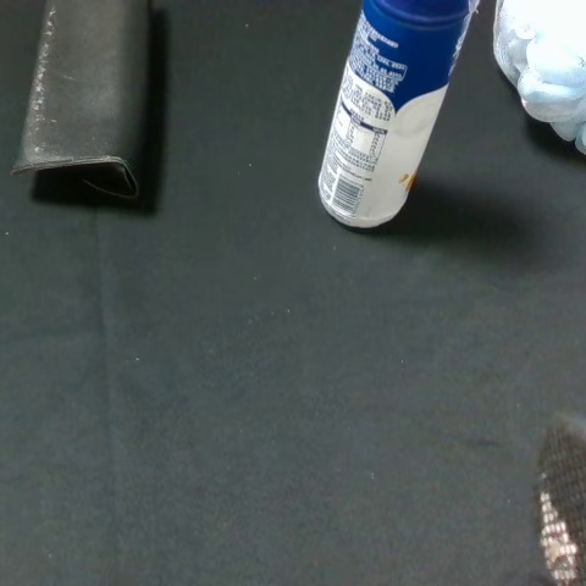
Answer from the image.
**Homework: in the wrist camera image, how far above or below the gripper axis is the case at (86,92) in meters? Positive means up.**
+0.016

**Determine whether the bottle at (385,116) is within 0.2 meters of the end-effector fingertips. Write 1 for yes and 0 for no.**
0

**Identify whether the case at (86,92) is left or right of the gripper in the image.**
left

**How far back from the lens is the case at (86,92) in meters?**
0.433

